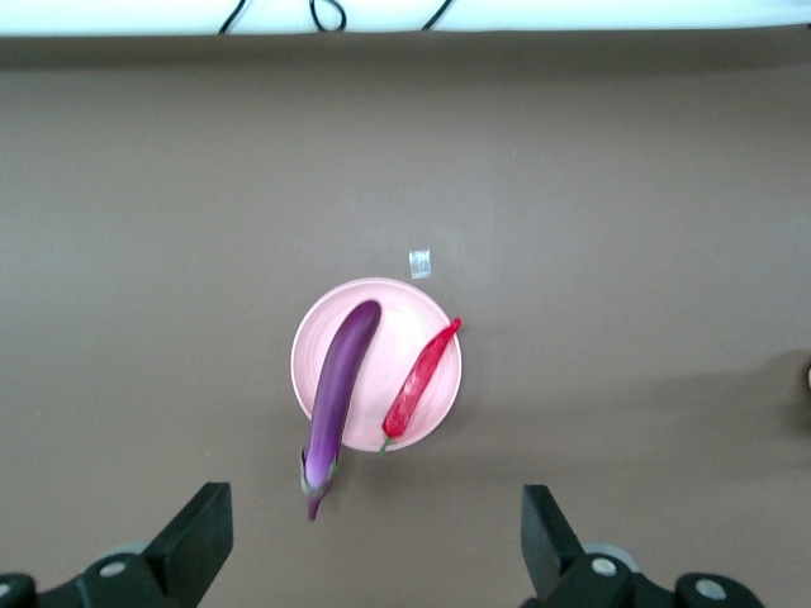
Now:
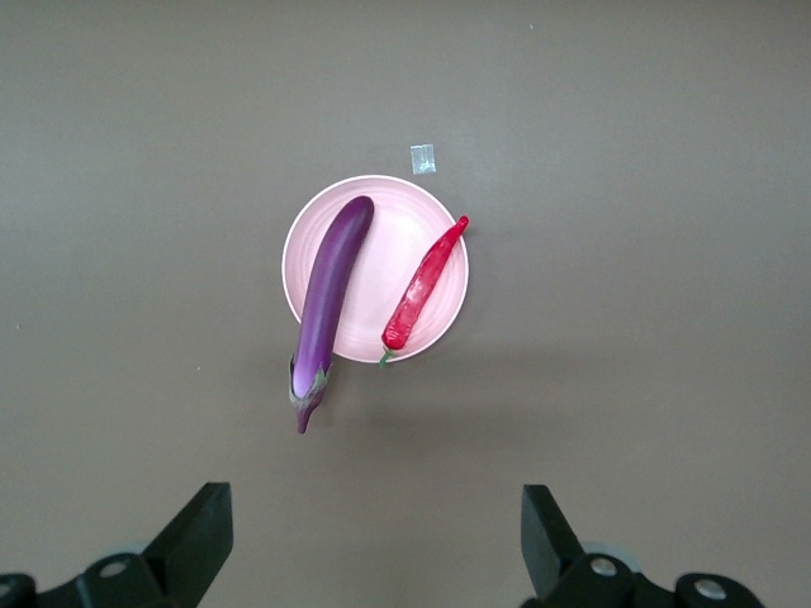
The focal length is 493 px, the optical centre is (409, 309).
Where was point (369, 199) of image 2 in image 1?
[376, 303]
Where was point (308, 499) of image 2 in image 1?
[308, 583]
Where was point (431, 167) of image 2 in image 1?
[427, 271]
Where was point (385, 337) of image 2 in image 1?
[385, 427]
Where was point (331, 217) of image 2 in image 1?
[339, 317]
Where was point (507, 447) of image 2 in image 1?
[500, 531]
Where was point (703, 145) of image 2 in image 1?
[668, 253]
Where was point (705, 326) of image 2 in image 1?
[680, 415]
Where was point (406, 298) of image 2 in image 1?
[404, 390]
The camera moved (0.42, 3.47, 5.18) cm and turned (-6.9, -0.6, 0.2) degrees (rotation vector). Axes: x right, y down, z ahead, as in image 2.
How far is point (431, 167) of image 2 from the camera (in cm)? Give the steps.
Match in image 1: (427, 271)
Lens distortion: small
With the camera's turn undone = (427, 271) rotated by (6.9, 0.6, -0.2) degrees = (432, 210)
Disparity in y = 210 - 167 = 43 px
Pixels from centre = 210 - 309 = -99 px
Depth = (focal length * move down - pixels from centre * move ahead) / disparity = (493 * 3.47 - (-99) * 5.18) / 43 = (1710.71 - (-512.82)) / 43 = 2223.53 / 43 = 51.7 cm
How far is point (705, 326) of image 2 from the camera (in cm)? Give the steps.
Match in image 1: (680, 415)
Lens distortion: small
With the camera's turn undone = (680, 415) rotated by (6.9, 0.6, -0.2) degrees = (682, 354)
Disparity in y = 354 - 326 = 28 px
Pixels from centre = 354 - 309 = 45 px
Depth = (focal length * move down - pixels from centre * move ahead) / disparity = (493 * 3.47 - 45 * 5.18) / 28 = (1710.71 - 233.1) / 28 = 1477.61 / 28 = 52.8 cm
